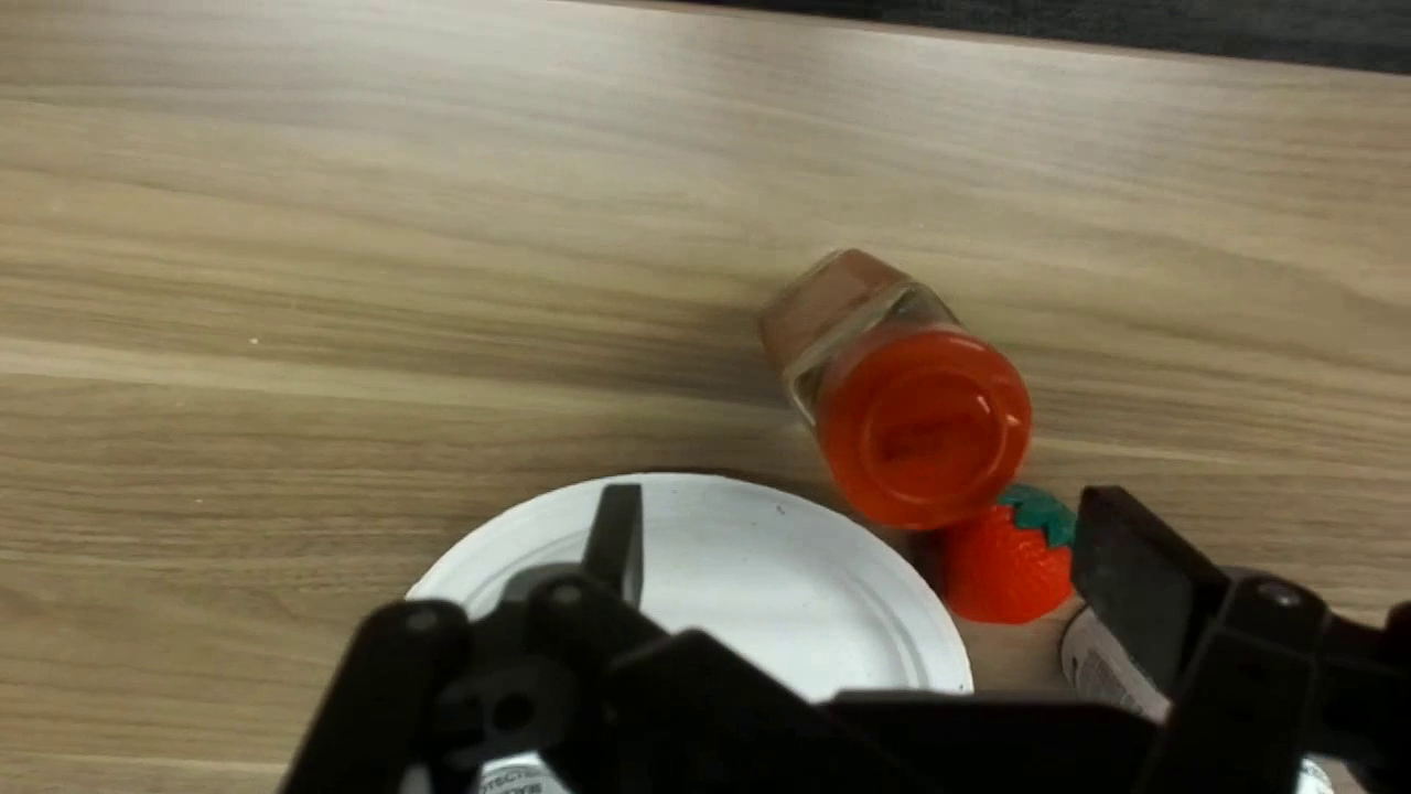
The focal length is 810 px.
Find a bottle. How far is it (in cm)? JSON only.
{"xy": [908, 395], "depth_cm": 16.5}
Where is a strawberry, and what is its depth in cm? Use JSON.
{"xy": [1006, 555], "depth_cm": 25.5}
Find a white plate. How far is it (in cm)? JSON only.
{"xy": [772, 575], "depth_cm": 29.4}
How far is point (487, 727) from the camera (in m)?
0.112
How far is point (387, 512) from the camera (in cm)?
28.6
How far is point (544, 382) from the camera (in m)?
0.274
